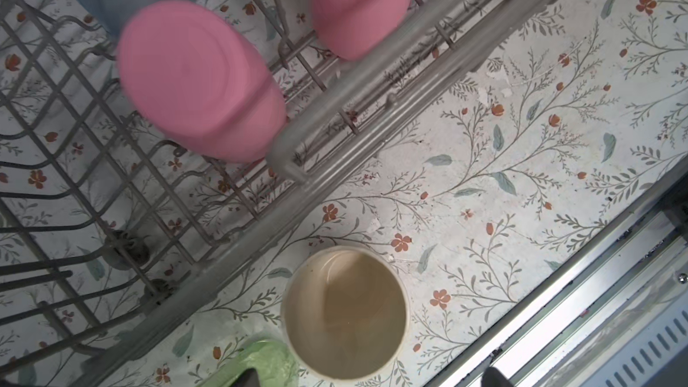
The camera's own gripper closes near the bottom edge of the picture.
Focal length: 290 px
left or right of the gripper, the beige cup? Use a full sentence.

For alignment with the beige cup, the direction of travel is left.

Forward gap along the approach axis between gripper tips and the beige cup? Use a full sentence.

The beige cup lies ahead of the gripper tips, along the gripper axis, by 15.2cm.

